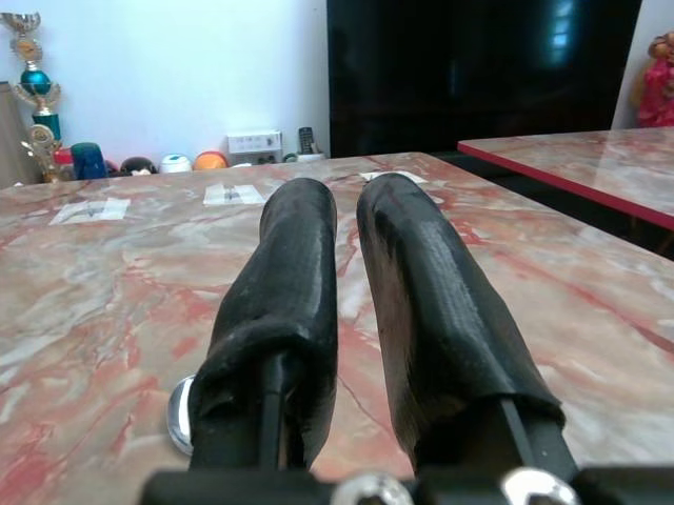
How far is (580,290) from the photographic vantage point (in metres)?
0.413

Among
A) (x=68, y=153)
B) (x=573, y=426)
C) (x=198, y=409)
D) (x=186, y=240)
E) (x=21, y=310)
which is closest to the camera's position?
(x=198, y=409)

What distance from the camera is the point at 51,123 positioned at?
118.0cm

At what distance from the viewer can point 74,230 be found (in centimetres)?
59.5

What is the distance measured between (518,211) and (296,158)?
0.890 m

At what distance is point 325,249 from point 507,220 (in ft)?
1.903

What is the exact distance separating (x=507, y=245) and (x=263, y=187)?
436 millimetres

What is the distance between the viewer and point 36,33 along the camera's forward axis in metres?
1.110

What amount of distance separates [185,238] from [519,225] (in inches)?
17.89

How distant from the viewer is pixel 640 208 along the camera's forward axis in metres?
0.601

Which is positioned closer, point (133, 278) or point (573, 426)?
point (573, 426)

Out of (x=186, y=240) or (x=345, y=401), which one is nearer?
(x=345, y=401)

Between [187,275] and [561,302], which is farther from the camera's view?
[187,275]

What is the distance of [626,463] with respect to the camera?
236 millimetres

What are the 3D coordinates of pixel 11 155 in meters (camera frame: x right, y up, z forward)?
(-0.831, 0.233, 1.080)

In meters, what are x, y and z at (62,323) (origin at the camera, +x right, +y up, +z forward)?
(-0.247, -0.072, 0.381)

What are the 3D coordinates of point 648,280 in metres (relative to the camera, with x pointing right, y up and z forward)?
(0.327, -0.036, 0.427)

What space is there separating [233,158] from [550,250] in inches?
42.13

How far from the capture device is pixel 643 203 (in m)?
0.607

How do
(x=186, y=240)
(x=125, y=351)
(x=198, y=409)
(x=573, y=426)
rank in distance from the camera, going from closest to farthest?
(x=198, y=409), (x=573, y=426), (x=125, y=351), (x=186, y=240)

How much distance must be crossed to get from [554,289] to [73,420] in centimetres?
42.5

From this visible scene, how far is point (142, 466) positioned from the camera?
0.244 metres

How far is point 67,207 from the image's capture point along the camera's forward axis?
0.687 m
